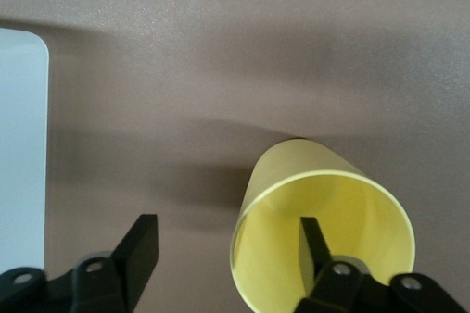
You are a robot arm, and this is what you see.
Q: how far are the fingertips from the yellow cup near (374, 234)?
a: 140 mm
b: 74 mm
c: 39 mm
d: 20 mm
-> b: 74 mm
